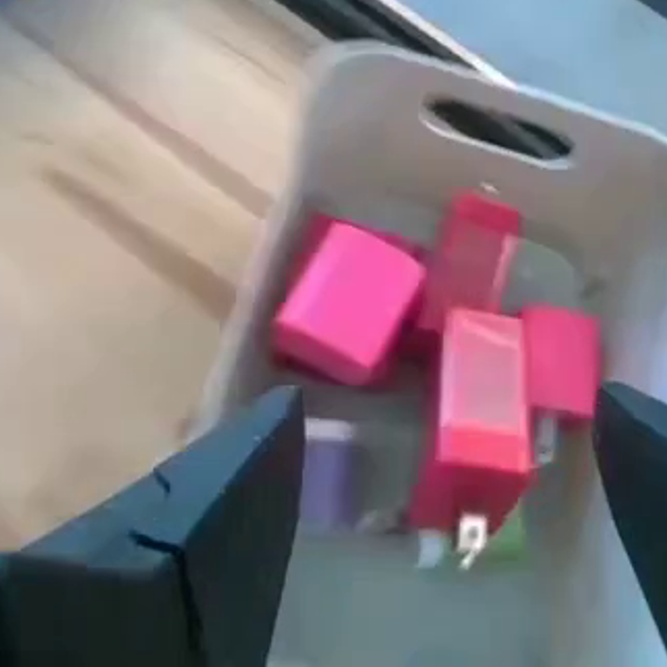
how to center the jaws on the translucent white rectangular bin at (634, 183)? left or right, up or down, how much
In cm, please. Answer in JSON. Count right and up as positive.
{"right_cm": 7.3, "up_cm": 0.9}
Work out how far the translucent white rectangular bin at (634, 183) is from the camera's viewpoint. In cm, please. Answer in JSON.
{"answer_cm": 23.9}
